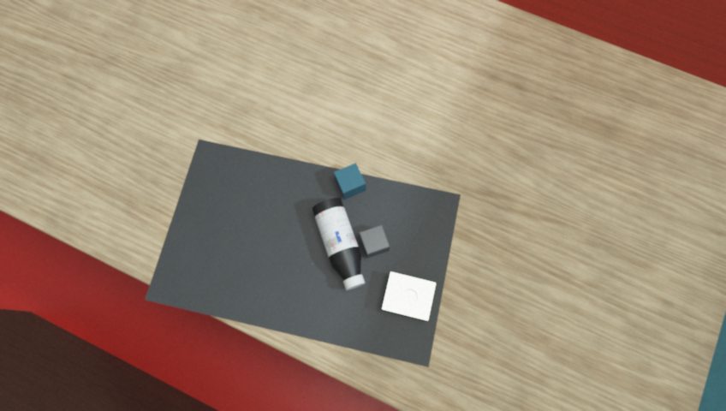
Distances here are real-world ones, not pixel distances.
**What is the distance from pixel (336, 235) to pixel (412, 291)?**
~5.4 inches

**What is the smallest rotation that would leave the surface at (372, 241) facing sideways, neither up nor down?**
~90 degrees

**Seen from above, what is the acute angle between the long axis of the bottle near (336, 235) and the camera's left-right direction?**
~70 degrees

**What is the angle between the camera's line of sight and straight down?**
~15 degrees

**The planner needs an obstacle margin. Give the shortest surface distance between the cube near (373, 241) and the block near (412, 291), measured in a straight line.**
~1.3 inches

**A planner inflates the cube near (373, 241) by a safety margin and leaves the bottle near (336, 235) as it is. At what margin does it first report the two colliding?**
~0.3 inches

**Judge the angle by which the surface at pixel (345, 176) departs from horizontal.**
~0 degrees

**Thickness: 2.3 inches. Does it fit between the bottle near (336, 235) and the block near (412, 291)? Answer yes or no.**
no

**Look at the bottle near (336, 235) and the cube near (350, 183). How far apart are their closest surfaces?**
~0.3 inches

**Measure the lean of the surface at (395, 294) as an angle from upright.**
~90 degrees

